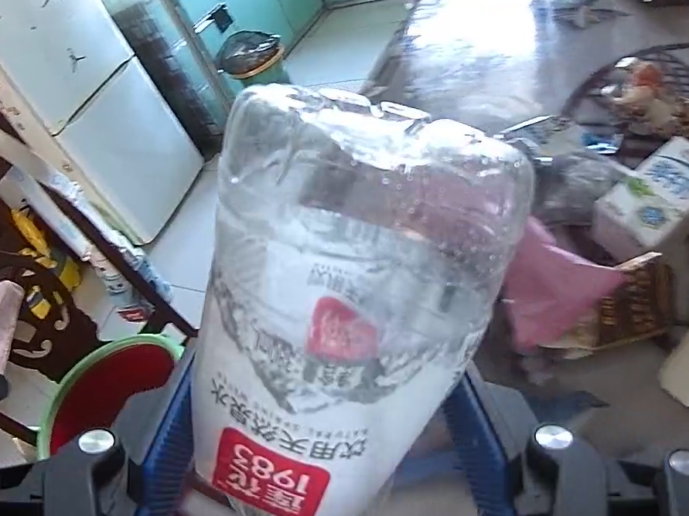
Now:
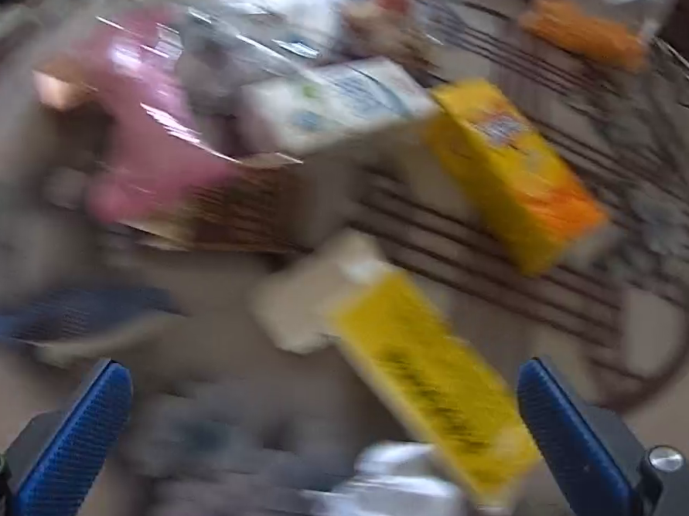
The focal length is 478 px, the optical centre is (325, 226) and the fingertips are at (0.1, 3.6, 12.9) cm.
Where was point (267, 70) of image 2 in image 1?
[604, 180]
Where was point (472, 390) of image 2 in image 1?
out of view
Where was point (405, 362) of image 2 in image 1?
out of view
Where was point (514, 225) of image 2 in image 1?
out of view
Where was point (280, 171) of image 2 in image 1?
[650, 266]
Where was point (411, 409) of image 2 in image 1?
out of view
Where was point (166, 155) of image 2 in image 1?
[569, 281]
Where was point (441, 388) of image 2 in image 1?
out of view
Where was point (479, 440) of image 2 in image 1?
out of view
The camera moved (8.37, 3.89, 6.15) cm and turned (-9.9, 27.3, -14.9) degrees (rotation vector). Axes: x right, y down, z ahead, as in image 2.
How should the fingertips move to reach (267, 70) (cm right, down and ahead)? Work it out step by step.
In image 1: (604, 180)
Lens distortion: too large to triangulate
Depth ≈ 28.2 cm
Right of the camera ≈ -3.6 cm
Down from the camera ≈ -9.6 cm
Offset = (right, down, depth) - fingertips = (-3.6, -9.6, 28.2) - (0.1, 3.6, 12.9) = (-3.7, -13.2, 15.3) cm
Between the fingers? no
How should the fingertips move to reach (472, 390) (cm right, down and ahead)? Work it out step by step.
In image 1: out of view, so can't triangulate
Depth ≈ 18.3 cm
Right of the camera ≈ 6.1 cm
Down from the camera ≈ 6.8 cm
Offset = (right, down, depth) - fingertips = (6.1, 6.8, 18.3) - (0.1, 3.6, 12.9) = (6.0, 3.2, 5.4) cm
Between the fingers? no
